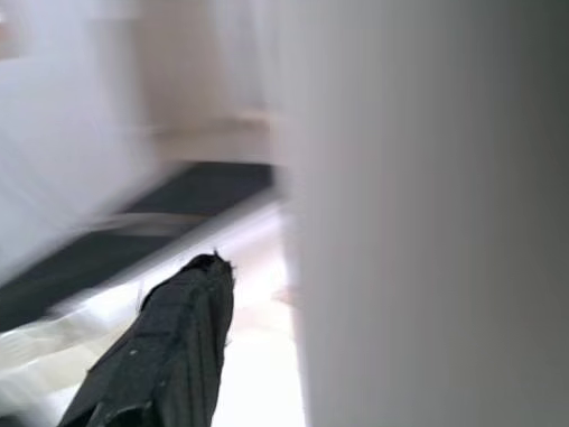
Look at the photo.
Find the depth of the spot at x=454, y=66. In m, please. 0.040 metres
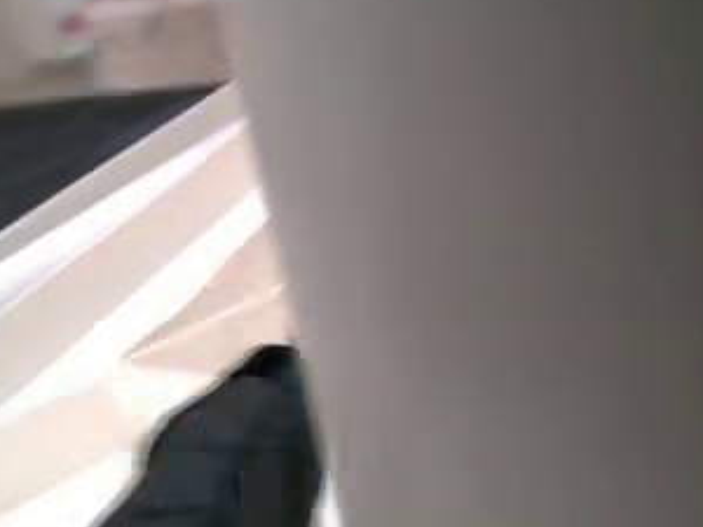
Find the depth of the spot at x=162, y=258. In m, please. 0.440 metres
